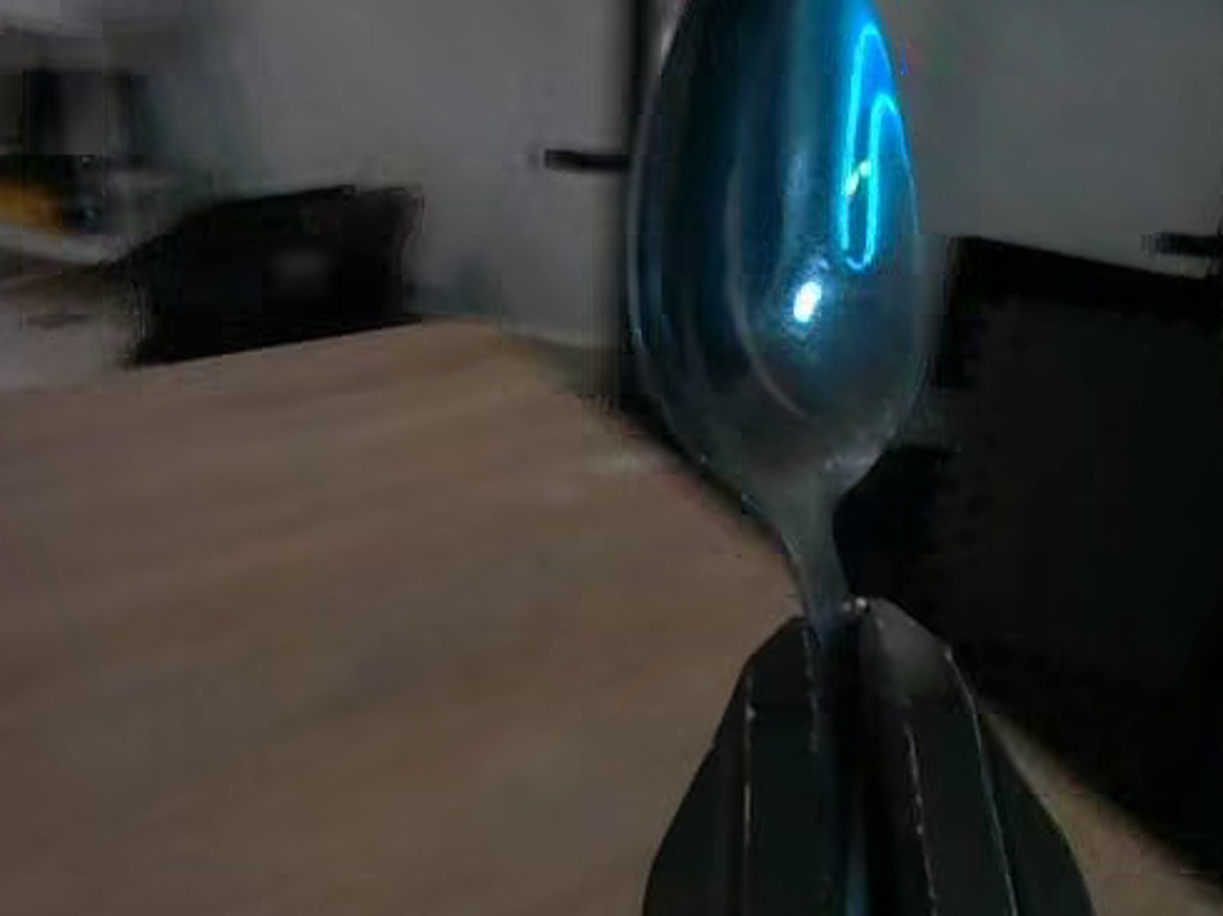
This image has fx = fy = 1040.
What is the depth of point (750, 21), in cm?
11.3
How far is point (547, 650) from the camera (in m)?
0.390
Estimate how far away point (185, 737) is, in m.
0.333
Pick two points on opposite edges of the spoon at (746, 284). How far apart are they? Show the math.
Physical size: about 3.5 cm
Edges: (633, 300), (917, 262)
Apparent size = sqrt((917 - 633)^2 + (300 - 262)^2) = 287 px
